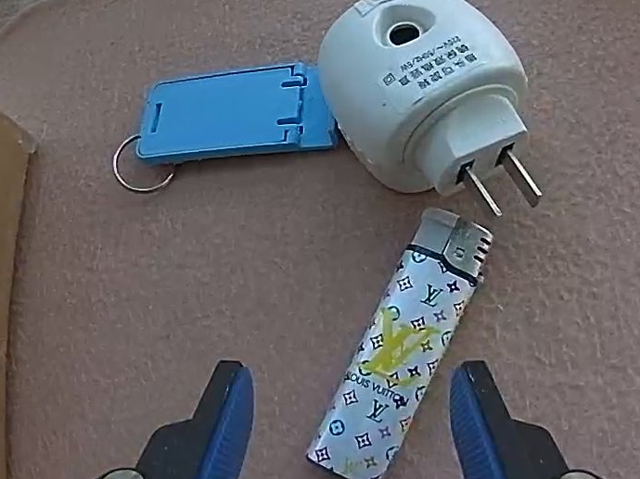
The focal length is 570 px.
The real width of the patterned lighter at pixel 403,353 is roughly 2.2 centimetres.
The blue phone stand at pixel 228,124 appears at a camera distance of 19.5 centimetres.
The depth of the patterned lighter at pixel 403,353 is 15.1 centimetres.
